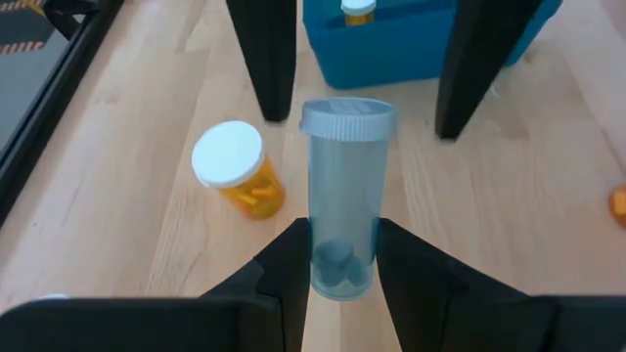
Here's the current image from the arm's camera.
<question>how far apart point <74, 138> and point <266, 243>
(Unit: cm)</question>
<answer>Around 24.4cm</answer>
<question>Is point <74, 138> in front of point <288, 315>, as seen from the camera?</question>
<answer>No</answer>
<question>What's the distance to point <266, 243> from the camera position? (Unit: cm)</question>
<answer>Around 22.8cm</answer>
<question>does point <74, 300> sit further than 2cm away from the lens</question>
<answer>Yes</answer>
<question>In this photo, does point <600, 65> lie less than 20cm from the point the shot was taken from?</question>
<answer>No</answer>
